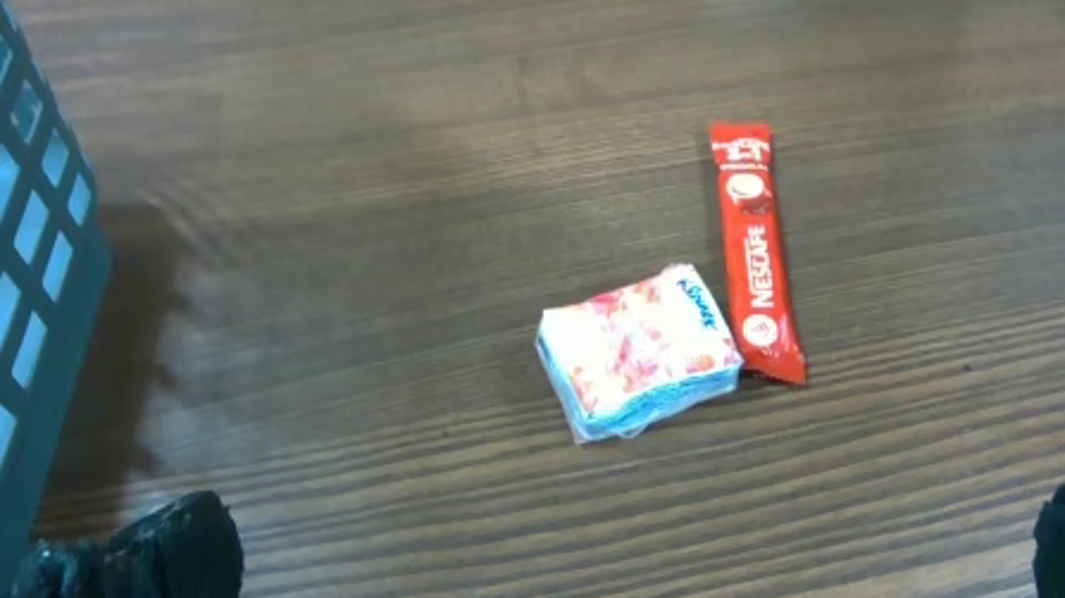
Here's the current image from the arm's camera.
The width across the package at pixel (634,349) works out to 3 in.
Looking through the camera, the red-and-white packet at pixel (742,139) is about 16 in away.
The package at pixel (634,349) and the red-and-white packet at pixel (742,139) are 6 in apart.
The package at pixel (634,349) has a depth from the camera of 12 in.
